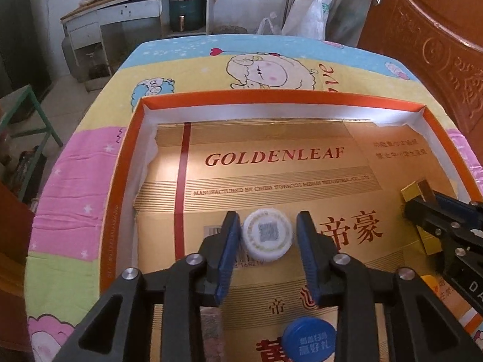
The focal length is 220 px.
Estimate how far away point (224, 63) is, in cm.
25.6
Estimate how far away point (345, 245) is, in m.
0.126
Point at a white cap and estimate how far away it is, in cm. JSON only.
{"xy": [267, 230], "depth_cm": 11.5}
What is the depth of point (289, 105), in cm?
18.4
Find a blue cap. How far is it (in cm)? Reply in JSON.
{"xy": [308, 340], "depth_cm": 8.2}
